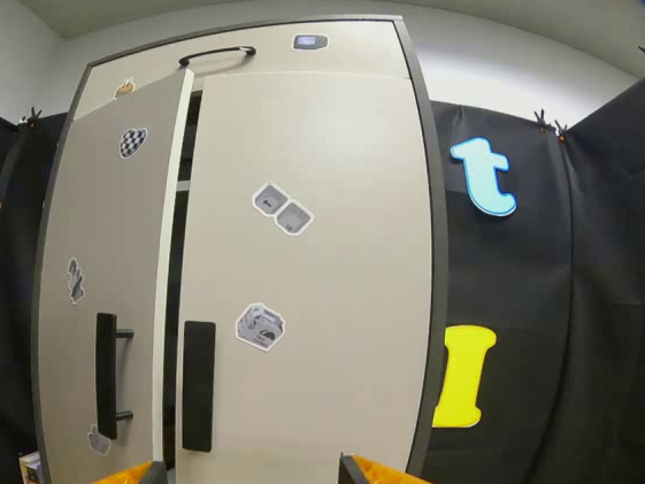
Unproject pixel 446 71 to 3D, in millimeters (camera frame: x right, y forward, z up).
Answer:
(498, 1204, 738)

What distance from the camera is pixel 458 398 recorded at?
2.884ft

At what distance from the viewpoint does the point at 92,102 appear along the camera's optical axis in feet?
1.62

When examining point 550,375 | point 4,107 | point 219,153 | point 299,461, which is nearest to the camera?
point 299,461

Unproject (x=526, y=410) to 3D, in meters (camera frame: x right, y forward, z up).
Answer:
(0.632, 0.856, -0.509)

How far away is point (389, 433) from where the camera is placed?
324 millimetres

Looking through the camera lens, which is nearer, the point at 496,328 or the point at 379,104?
the point at 379,104

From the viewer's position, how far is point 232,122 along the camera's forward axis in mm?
414

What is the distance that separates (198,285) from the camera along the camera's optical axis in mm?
363

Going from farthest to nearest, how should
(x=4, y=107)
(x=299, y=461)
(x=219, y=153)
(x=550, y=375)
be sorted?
(x=4, y=107) → (x=550, y=375) → (x=219, y=153) → (x=299, y=461)

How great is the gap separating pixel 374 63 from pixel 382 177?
0.21m

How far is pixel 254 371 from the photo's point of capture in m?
0.34

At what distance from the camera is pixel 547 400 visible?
2.812 feet

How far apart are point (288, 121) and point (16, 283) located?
41.97 inches

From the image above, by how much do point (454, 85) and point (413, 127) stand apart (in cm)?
100.6

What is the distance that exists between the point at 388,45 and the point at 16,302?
124.2cm

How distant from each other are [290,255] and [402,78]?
30.2 centimetres

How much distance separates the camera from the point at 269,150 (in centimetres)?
40.0

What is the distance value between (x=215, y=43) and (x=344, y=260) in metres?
0.45

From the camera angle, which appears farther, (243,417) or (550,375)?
(550,375)

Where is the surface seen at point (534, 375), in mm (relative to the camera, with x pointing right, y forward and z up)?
(642, 881, -392)

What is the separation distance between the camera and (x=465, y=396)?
88.0cm

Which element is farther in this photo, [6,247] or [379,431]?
[6,247]
